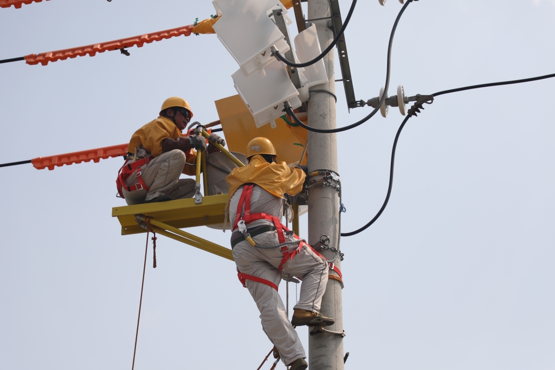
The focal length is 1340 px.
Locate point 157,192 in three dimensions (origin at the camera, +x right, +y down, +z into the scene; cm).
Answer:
(-114, 7, 1272)

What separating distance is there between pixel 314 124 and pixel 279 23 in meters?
0.92

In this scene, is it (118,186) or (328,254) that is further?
(118,186)

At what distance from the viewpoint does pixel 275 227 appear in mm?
10992

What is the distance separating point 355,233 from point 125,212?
7.18 feet

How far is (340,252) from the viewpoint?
10773 millimetres

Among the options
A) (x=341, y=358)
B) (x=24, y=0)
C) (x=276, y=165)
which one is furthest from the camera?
(x=24, y=0)

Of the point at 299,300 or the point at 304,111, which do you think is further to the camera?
the point at 304,111

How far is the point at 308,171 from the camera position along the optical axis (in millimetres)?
11219

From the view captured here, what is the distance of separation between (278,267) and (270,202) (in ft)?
2.06

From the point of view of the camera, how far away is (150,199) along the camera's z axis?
12758 millimetres

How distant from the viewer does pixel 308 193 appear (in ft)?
36.5

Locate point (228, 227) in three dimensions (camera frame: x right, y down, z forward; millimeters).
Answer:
(-460, 406, 12664)

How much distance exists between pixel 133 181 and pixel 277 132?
2.10 metres

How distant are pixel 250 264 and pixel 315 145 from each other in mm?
1186

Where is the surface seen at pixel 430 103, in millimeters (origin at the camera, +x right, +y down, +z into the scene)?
(1400, -744, 12227)

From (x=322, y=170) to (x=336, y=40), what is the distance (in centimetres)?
107

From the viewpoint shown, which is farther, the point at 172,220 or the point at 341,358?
the point at 172,220

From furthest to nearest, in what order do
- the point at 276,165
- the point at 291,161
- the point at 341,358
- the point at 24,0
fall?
the point at 24,0, the point at 291,161, the point at 276,165, the point at 341,358

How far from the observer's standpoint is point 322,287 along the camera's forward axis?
10180 mm

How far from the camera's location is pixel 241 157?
13625 mm

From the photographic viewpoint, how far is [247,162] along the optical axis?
12.8 m

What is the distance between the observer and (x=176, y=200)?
12555 mm
